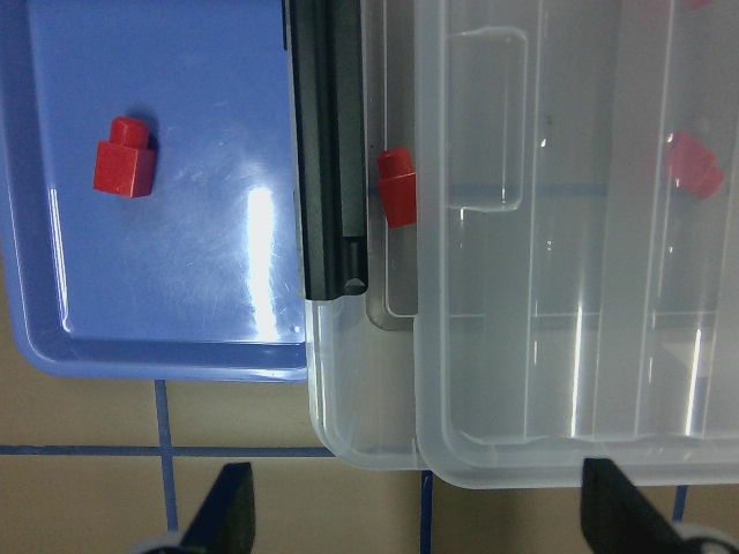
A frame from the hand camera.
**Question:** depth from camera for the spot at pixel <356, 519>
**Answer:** about 0.502 m

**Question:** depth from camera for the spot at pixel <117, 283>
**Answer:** about 0.451 m

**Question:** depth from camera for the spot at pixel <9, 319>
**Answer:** about 0.459 m

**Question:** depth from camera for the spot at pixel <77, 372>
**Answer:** about 0.442 m

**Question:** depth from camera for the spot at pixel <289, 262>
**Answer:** about 0.446 m

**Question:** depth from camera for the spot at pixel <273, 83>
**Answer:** about 0.415 m

